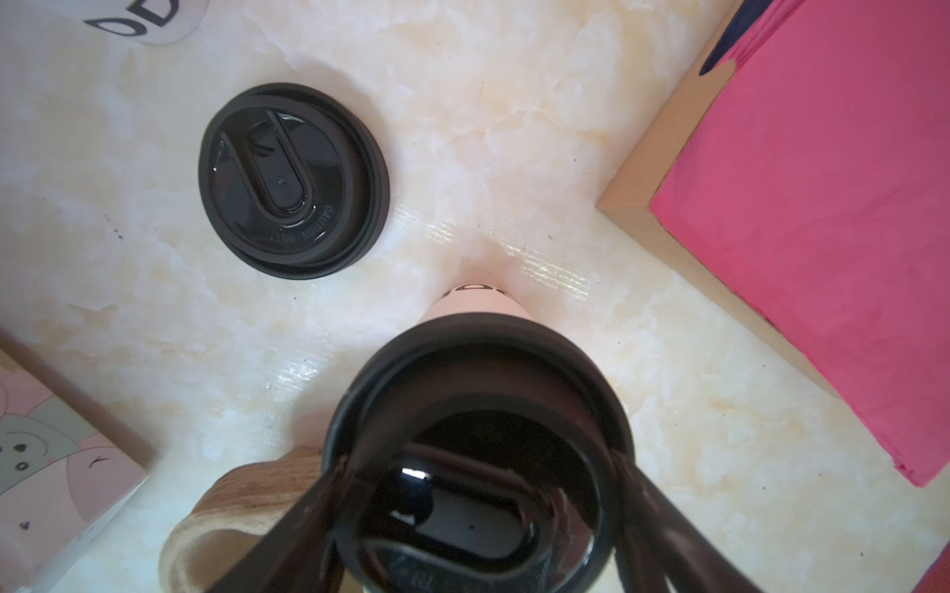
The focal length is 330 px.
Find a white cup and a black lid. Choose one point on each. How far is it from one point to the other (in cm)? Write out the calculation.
White cup: pixel (153, 21), depth ≈ 14.8 cm
Black lid: pixel (292, 165), depth ≈ 15.5 cm
Gap across the image ≈ 8.2 cm
Depth gap = 15.5 - 14.8 = 0.7 cm
Distance = √(gap across the image² + depth gap²) = √(8.2² + 0.7²) = 8.2 cm
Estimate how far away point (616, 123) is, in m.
0.181
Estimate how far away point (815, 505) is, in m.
0.234
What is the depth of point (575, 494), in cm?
8.3
